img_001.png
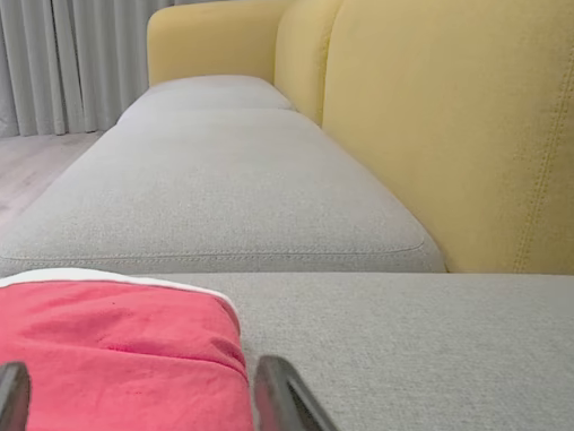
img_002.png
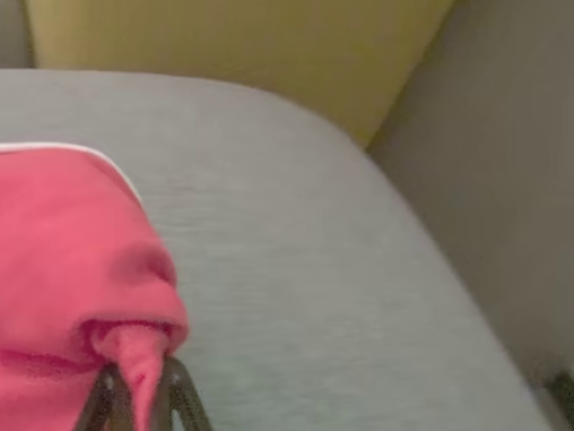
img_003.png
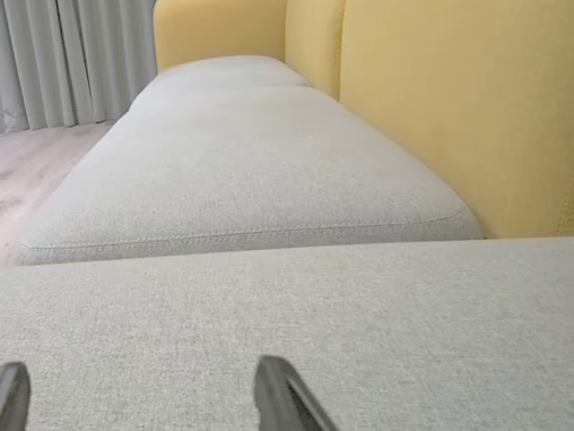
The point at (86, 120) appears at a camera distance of 12.2 feet.
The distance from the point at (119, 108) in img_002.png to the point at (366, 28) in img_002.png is 0.7 feet.
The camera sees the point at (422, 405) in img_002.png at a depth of 0.7 feet.
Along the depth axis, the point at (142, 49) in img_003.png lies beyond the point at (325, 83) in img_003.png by 6.2 feet.
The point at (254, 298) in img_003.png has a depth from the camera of 1.2 feet.
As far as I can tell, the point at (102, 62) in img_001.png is 12.0 feet from the camera.
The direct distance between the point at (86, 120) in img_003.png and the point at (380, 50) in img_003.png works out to 9.5 feet.
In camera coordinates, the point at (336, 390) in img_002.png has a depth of 0.7 feet.
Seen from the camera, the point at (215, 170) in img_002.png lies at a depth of 0.9 feet.
